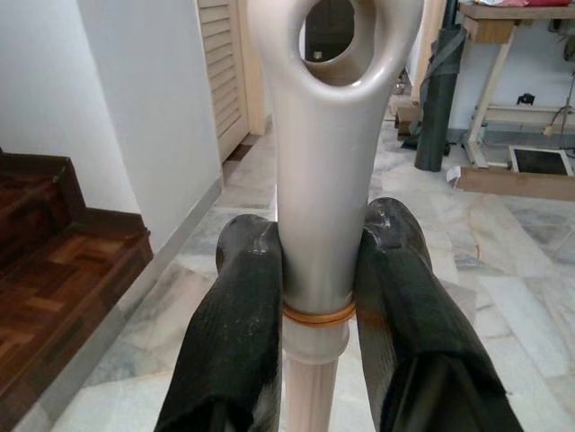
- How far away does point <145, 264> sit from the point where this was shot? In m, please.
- The depth is 1.085 m.
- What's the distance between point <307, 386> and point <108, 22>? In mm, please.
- About 1000 mm.
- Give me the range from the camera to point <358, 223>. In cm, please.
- 8.3 cm, roughly.
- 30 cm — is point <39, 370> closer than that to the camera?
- nope
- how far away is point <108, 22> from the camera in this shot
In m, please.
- That's 0.865 m.
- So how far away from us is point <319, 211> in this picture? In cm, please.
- It's 7.6 cm away.
